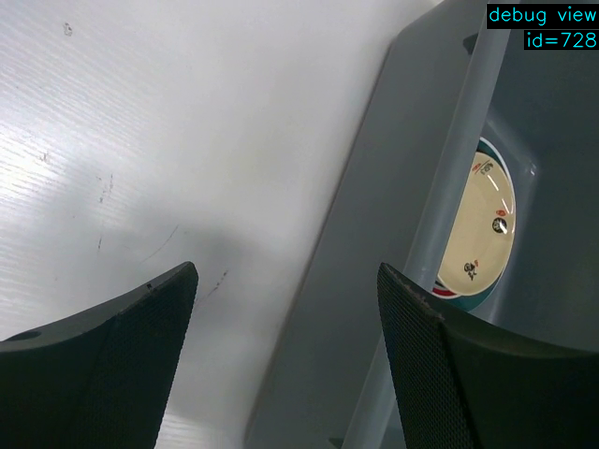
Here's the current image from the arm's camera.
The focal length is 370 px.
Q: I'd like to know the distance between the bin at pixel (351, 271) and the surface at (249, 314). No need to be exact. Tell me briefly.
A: Approximately 4 inches.
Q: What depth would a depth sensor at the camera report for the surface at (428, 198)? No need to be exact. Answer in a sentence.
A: I'd estimate 8 inches.
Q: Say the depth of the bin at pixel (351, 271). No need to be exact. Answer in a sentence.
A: The depth is 11 inches.
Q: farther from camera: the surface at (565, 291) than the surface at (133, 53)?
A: Yes.
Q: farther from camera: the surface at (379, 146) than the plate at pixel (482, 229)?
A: No.
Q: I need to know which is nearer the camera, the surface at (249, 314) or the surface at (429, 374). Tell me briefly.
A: The surface at (429, 374), I think.
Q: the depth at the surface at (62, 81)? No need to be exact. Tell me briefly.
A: 9 inches from the camera.
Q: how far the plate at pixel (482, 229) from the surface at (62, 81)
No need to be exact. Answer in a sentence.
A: The distance is about 16 inches.
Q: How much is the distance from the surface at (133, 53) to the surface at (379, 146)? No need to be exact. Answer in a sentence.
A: I'd say 8 inches.
